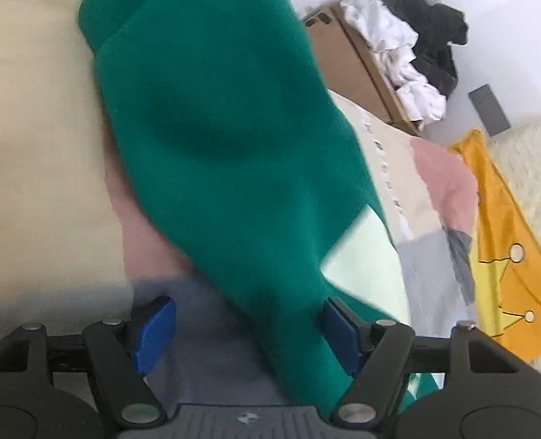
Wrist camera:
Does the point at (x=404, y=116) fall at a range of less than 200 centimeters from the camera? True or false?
true
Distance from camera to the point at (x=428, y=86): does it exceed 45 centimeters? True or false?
true
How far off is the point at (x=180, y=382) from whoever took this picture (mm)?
140 millimeters
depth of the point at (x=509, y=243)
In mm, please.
801 millimeters
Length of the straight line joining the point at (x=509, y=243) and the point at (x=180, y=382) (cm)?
93.2 centimeters
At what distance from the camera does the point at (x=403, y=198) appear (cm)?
53.9 centimeters
